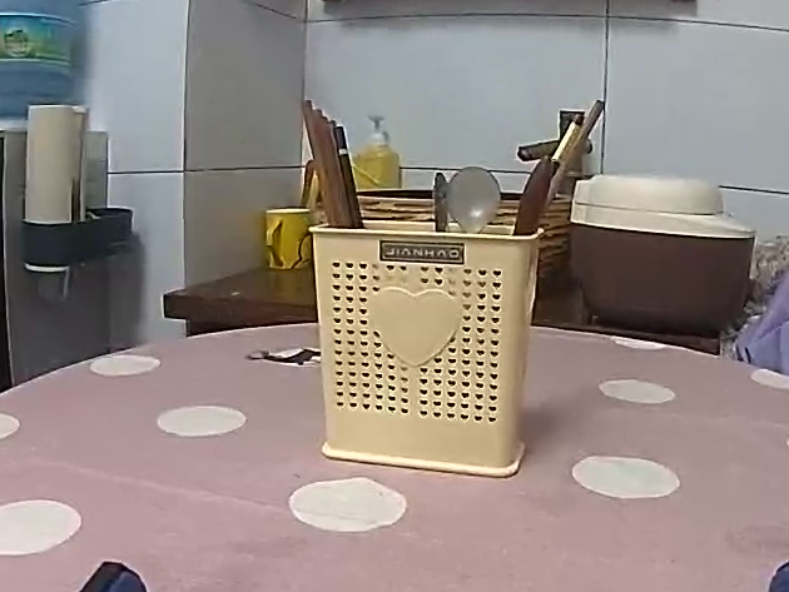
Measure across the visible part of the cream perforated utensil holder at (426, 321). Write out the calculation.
Physical span ≈ 13.5 cm
Opposite edges: (320, 340), (526, 356)
Span in the image = sqrt((526 - 320)^2 + (356 - 340)^2) = 207 px
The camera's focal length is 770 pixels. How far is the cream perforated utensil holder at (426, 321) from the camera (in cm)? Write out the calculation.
Distance = focal length * physical span / span in the image = 770 * 13.5 / 207 = 50.2 cm
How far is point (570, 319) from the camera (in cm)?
99.8
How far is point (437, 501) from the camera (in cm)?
46.3
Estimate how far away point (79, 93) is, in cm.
116.1
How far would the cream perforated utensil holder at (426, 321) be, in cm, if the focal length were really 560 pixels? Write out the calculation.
Distance = focal length * physical span / span in the image = 560 * 13.5 / 207 = 36.5 cm
